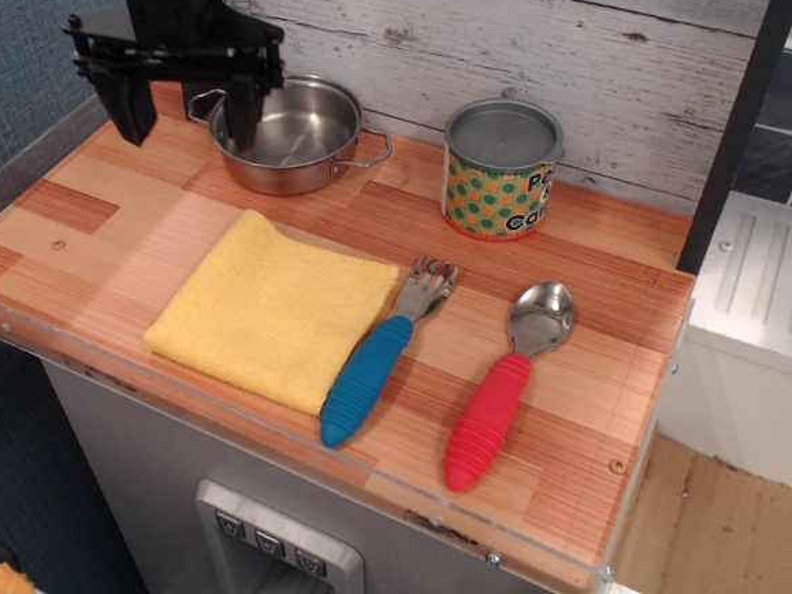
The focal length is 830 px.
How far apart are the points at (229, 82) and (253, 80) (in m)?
0.012
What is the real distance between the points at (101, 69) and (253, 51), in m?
0.072
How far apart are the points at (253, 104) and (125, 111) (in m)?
0.067
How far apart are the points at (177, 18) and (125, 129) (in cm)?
7.9
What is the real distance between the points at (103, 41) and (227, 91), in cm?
6.5
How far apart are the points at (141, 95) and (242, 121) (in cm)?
6.0
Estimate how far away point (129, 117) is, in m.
0.413
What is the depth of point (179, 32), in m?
0.370
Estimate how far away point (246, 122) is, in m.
0.405
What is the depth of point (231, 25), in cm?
38.4
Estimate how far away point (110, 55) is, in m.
0.393
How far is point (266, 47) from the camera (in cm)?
37.7
